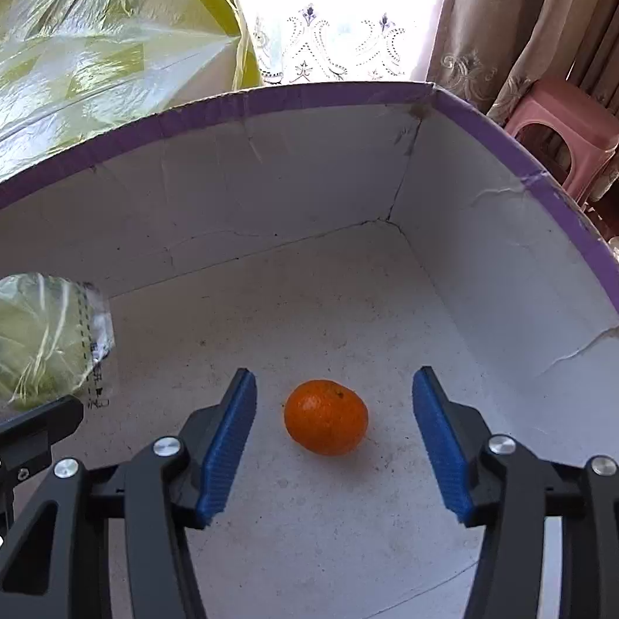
### Give me the width of the orange located at (325, 416), please. Roughly is fine.
Approximately 0.04 meters

### Tell me the distance from the camera to the orange located at (325, 416). Roughly is fine.
Approximately 0.15 meters

